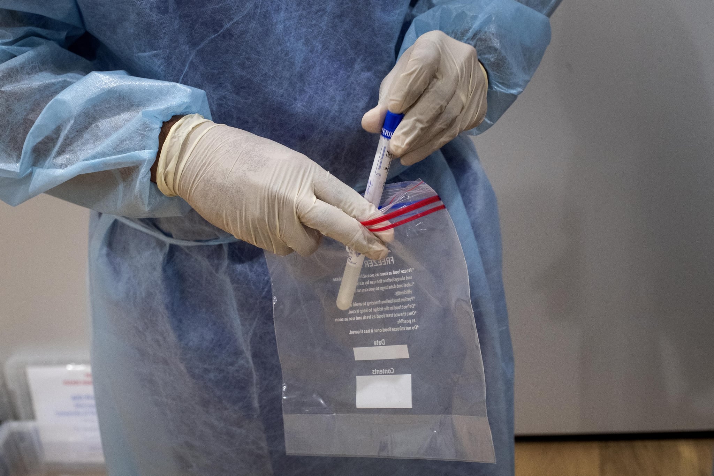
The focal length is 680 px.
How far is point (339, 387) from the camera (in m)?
0.513
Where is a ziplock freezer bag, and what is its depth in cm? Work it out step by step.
Location: (383, 343)
Endpoints: (381, 454), (388, 185)
Apparent size = √((388 - 381)² + (454 - 185)²) = 269 px
True size ≈ 20.0 cm
Distance = focal length · true size / apparent size = 680 · 20.0 / 269 = 50.6 cm
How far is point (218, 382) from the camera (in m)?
0.544
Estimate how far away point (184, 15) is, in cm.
47.3
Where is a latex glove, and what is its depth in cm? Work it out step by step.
Location: (261, 189)
Endpoints: (162, 146), (385, 247)
Apparent size = √((385 - 162)² + (247 - 146)²) = 245 px
True size ≈ 16.9 cm
Distance = focal length · true size / apparent size = 680 · 16.9 / 245 = 46.9 cm
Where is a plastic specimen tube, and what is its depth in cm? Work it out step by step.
Location: (374, 199)
Endpoints: (341, 309), (394, 113)
Apparent size = √((394 - 341)² + (309 - 113)²) = 203 px
True size ≈ 14.3 cm
Distance = focal length · true size / apparent size = 680 · 14.3 / 203 = 47.9 cm
